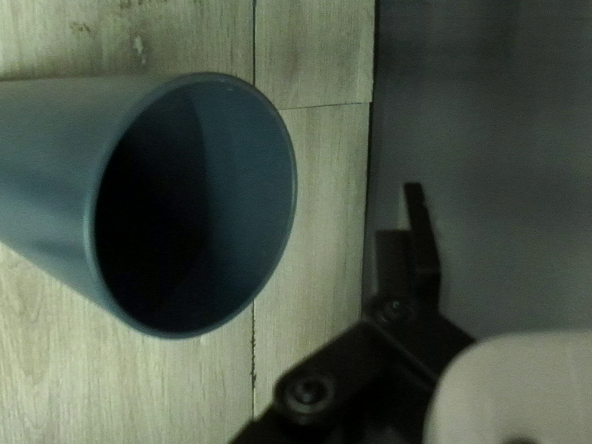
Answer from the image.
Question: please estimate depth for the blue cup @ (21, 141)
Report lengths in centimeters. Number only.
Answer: 19

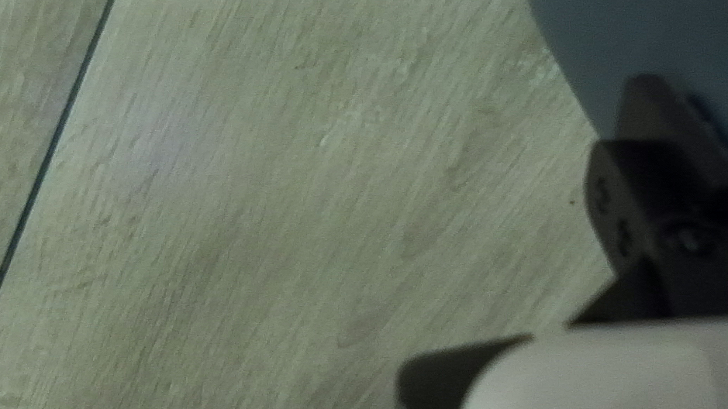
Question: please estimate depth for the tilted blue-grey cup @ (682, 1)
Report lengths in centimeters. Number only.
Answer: 17

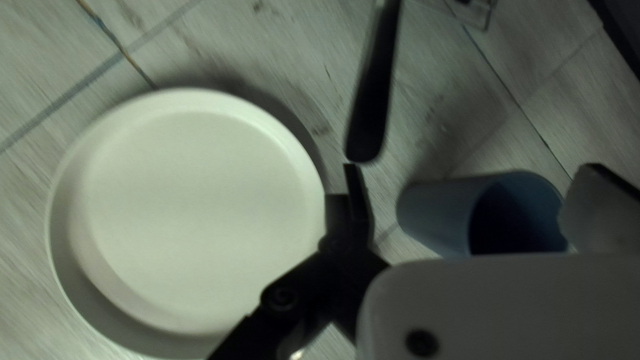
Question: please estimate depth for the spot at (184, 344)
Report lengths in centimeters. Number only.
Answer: 35

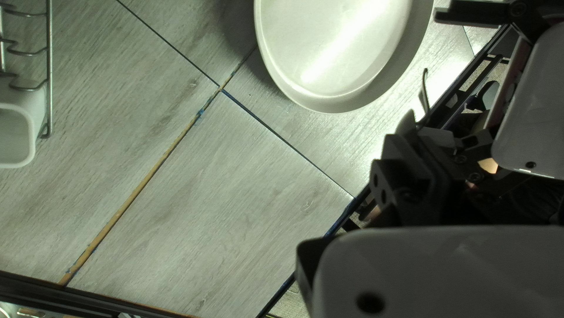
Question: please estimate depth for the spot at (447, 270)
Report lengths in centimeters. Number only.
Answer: 7

